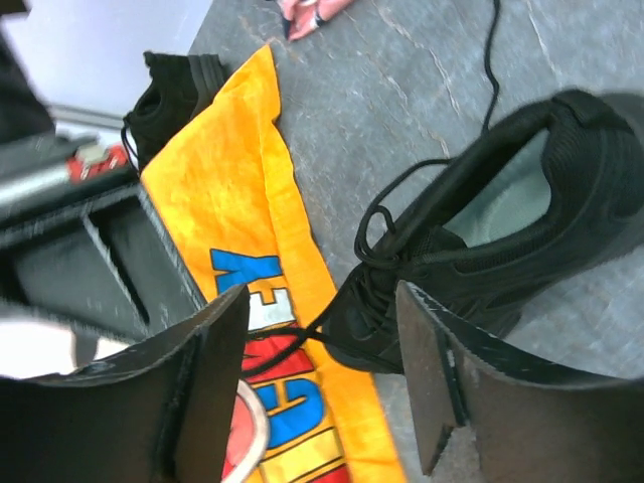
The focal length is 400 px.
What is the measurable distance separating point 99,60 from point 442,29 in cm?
61.9

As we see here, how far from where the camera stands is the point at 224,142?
0.49 meters

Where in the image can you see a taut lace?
[316,327]

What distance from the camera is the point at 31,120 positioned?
0.521 feet

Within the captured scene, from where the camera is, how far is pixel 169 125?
548 mm

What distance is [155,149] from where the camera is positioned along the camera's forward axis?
57.7 centimetres

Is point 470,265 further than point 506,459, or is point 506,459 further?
point 470,265

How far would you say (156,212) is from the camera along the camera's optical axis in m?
0.16

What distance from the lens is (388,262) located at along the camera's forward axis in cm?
23.2

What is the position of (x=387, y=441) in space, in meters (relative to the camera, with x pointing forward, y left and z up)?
(0.364, -0.056, -0.184)

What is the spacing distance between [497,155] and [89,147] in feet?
0.64

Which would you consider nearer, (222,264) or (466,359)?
(466,359)

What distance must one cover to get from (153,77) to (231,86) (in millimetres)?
101

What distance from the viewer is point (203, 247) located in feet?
1.39

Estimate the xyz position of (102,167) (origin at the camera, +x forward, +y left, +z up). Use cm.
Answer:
(14.2, 8.2, 2.7)

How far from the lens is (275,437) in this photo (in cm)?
35.3

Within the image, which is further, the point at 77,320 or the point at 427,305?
the point at 77,320

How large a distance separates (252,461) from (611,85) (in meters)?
0.39
